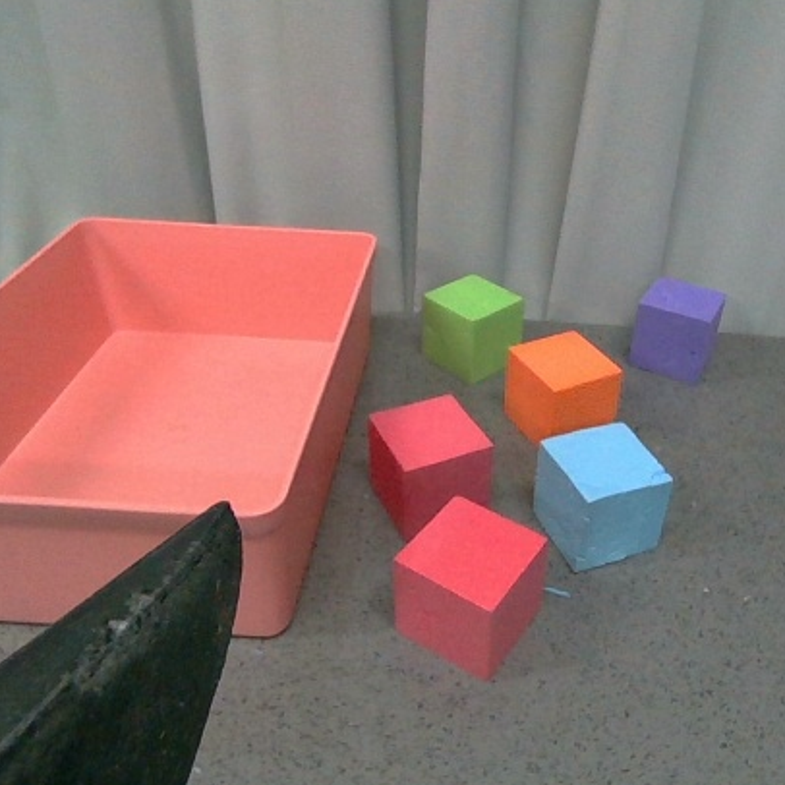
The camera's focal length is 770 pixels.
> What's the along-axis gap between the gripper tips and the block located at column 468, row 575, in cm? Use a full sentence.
The along-axis distance from the fingertips to the block located at column 468, row 575 works out to 21.0 centimetres.
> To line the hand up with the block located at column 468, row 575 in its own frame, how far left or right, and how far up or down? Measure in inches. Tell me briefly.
You'd move 0.7 inches to the left and 8.1 inches down.
